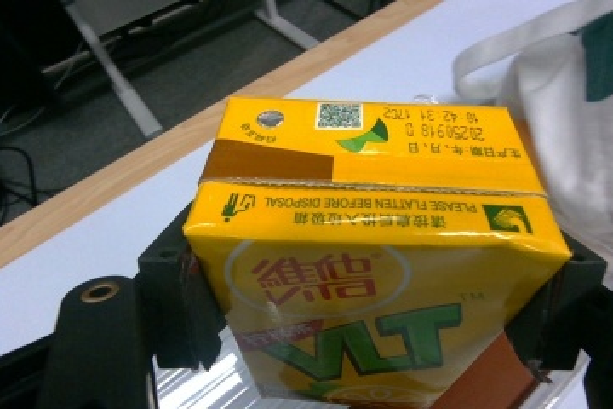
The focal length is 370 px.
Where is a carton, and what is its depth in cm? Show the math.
Location: (365, 212)
Opposite edges: (190, 247), (566, 262)
Span in the image = √((566 - 190)² + (262 - 247)²) = 376 px
Real span ≈ 6.9 cm
Depth = focal length × real span / span in the image = 370 × 6.9 / 376 = 6.8 cm
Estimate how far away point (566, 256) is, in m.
0.067
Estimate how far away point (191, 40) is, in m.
1.758
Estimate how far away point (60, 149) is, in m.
1.415
